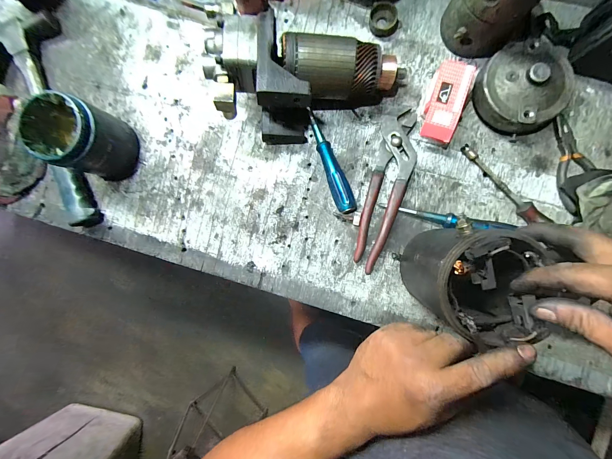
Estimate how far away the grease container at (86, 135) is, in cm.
39.7
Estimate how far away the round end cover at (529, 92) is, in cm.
36.6
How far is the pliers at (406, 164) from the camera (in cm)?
39.6
